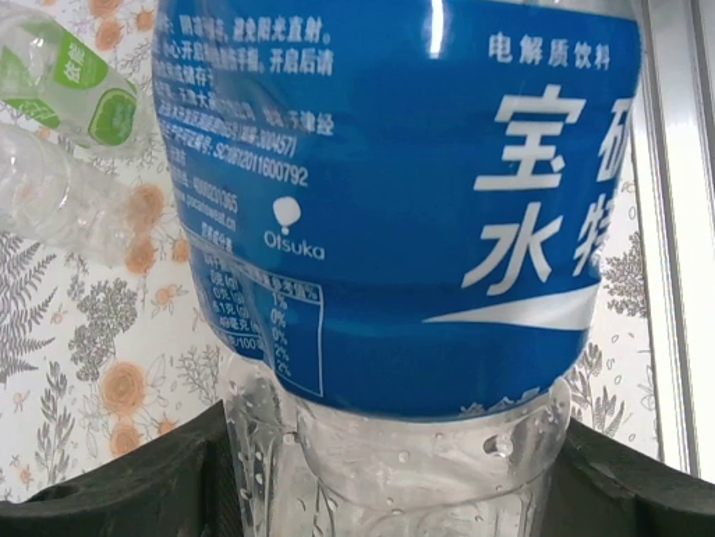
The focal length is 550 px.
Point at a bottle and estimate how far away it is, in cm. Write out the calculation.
Pixel: (18, 56)
Endpoints: (20, 110), (66, 31)
Size in pixels = √((66 − 20)² + (110 − 31)²) = 91 px
Actual size ≈ 6.4 cm
Depth = focal length × actual size / size in pixels = 550 × 6.4 / 91 = 38.7 cm
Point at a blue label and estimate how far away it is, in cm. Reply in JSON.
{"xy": [396, 161], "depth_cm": 5.2}
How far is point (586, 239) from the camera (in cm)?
6.4
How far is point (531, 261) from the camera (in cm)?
6.0
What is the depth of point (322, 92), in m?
0.051
